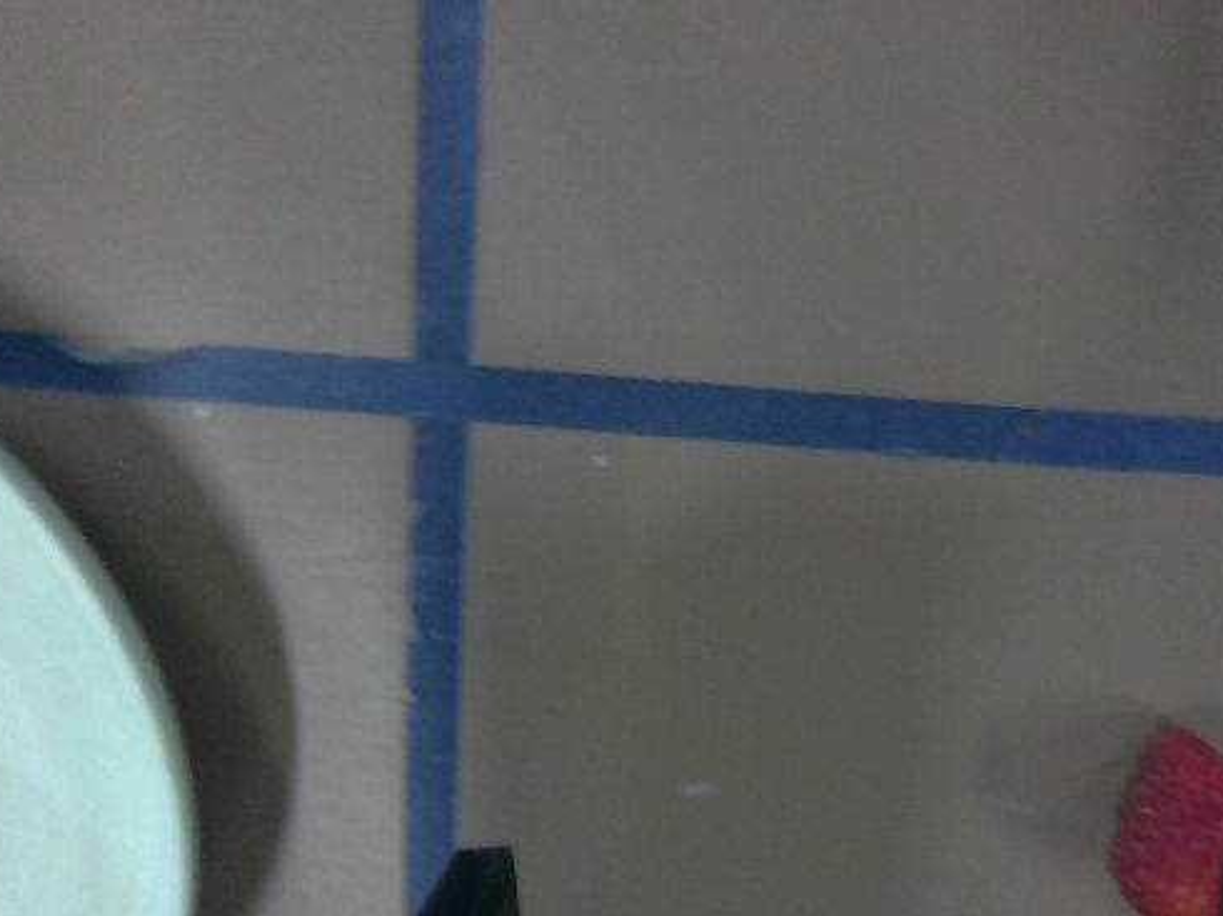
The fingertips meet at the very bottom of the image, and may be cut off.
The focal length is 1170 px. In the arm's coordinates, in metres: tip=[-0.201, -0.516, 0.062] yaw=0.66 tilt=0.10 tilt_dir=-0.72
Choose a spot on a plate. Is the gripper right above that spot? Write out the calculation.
Plate: pixel (76, 779)
Spot straight below the gripper: (844, 707)
Gap right in the picture ≈ -0.139 m
Gap up in the picture ≈ -0.006 m
Picture right, in the arm's axes = (cos(yaw), sin(yaw)) = (cos(0.66), sin(0.66)) = (0.790, 0.613)
Picture up, in the arm's axes = (-sin(yaw), cos(yaw)) = (-0.613, 0.790)
Move = gap right × picture right + gap up × picture up = -0.139 × (0.790, 0.613) + (-0.006) × (-0.613, 0.790) = (-0.106, -0.090) m
Target = tip + move = (-0.201, -0.516) + (-0.106, -0.090) = (-0.307, -0.606) m
Distance to move = √((-0.106)² + (-0.090)²) = 0.139 m
Lined up (within 0.02 m)? 0.139 ≥ 0.02, so no
